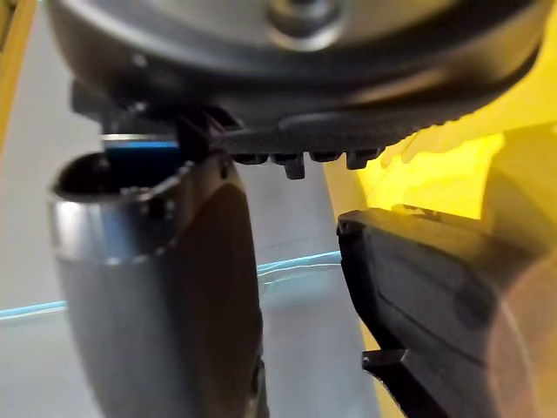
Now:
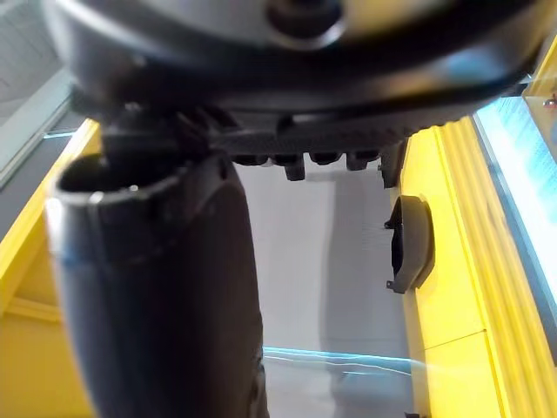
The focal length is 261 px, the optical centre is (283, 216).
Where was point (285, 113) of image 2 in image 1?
on the gripper
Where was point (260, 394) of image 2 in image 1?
on the gripper
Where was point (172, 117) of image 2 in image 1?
on the gripper
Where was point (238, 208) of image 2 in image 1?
on the gripper
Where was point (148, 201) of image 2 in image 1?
on the gripper
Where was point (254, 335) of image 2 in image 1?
on the gripper
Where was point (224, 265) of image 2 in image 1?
on the gripper
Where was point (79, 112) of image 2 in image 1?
on the gripper
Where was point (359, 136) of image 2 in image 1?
on the gripper
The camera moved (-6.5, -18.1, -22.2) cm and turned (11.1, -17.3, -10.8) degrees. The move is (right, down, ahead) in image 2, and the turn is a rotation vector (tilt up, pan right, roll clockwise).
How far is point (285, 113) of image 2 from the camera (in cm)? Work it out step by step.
Match in image 1: it moves with the camera, so can't triangulate
Estimated depth ≈ 5.7 cm
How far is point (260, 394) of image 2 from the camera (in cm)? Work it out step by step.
Match in image 1: it moves with the camera, so can't triangulate
Estimated depth ≈ 8.8 cm
